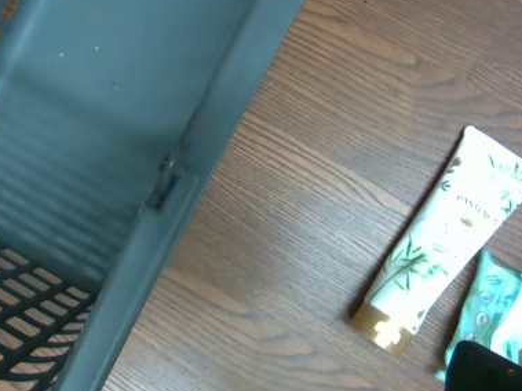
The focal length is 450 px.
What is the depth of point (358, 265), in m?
0.42
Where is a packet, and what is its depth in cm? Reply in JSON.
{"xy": [518, 310], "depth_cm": 36.9}
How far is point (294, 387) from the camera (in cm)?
42.3
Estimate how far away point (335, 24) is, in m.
0.43
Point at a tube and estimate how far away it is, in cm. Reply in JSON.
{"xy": [491, 179], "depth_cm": 39.0}
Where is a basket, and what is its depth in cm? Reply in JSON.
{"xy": [10, 95], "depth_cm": 46.3}
